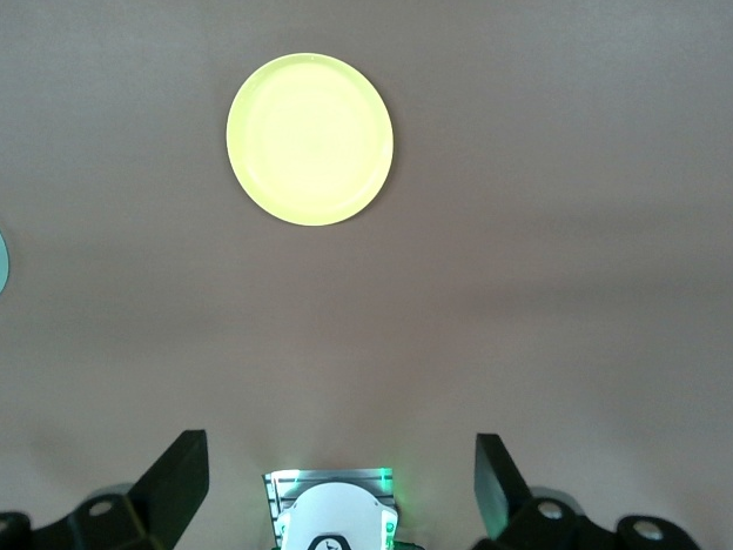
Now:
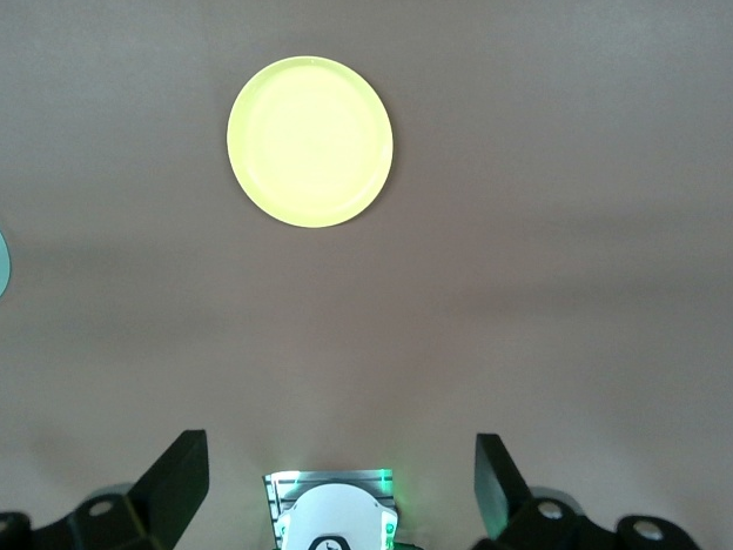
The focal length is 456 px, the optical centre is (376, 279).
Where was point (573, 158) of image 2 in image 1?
[575, 155]
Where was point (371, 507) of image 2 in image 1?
[371, 505]
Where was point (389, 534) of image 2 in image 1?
[389, 532]
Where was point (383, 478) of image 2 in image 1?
[383, 477]
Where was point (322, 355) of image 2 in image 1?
[322, 354]
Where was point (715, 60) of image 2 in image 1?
[718, 57]
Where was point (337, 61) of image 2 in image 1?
[337, 58]
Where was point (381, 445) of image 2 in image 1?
[381, 444]
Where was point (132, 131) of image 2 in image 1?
[130, 128]
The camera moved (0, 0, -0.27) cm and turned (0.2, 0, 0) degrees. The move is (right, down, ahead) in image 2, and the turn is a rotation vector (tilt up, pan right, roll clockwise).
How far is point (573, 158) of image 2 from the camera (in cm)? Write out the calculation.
Same point in image 1: (575, 155)
Lens distortion: small
With the camera's turn undone = (575, 155) rotated by (-0.2, 0, 0) degrees = (575, 157)
Parallax in x = 575 - 573 = 2 px, too small to triangulate
Depth by eye ≈ 52.8 cm
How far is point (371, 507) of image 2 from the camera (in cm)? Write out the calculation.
Same point in image 1: (371, 505)
Lens distortion: small
With the camera's turn undone = (371, 505) rotated by (-0.2, 0, 0) degrees = (371, 507)
Parallax in x = 371 - 371 = 0 px, too small to triangulate
Depth by eye ≈ 67.5 cm
